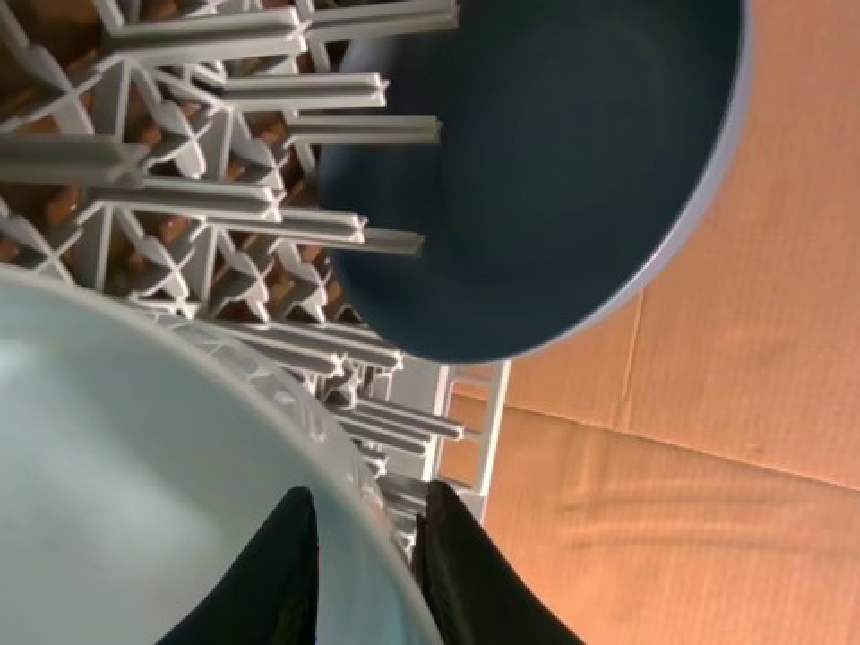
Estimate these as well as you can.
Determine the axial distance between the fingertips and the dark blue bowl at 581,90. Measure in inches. 7.0 inches.
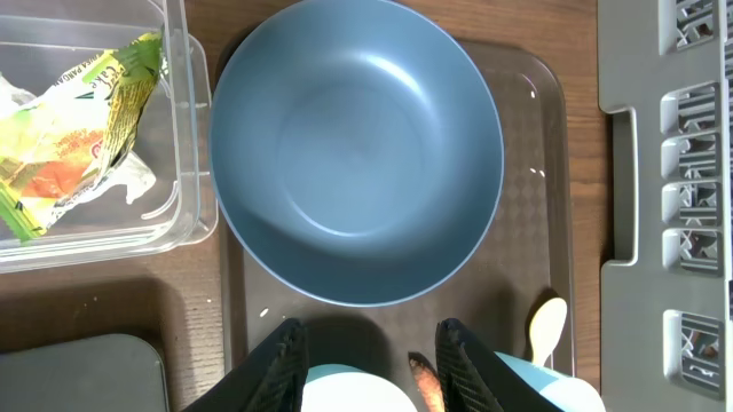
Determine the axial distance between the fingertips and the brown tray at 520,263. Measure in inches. 8.4 inches.
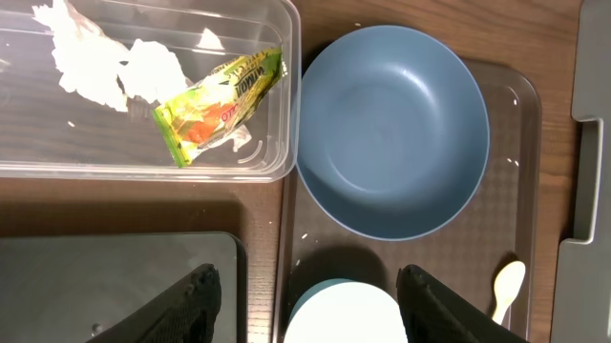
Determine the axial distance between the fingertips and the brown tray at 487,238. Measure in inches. 8.8 inches.
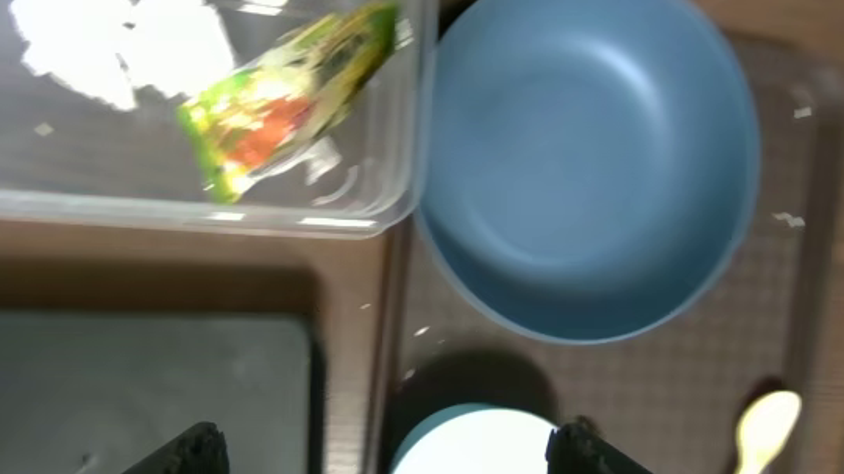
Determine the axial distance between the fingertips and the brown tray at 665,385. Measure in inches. 8.0 inches.
